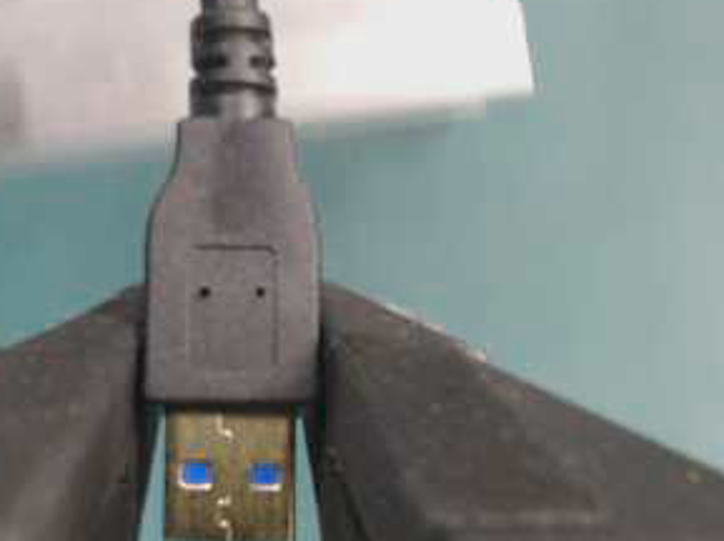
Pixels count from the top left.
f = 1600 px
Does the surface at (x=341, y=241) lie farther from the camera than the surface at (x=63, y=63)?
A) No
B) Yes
B
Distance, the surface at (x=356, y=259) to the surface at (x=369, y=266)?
0.2cm
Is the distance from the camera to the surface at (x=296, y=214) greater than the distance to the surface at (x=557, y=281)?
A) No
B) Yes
A
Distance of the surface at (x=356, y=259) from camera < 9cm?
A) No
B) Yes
A
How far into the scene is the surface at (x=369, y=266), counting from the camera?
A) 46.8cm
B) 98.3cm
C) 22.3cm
C
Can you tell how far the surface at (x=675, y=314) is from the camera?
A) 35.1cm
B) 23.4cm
B
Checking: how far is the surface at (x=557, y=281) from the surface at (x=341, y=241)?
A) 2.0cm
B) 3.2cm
B
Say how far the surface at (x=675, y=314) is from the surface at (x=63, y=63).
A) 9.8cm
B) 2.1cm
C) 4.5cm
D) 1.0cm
A
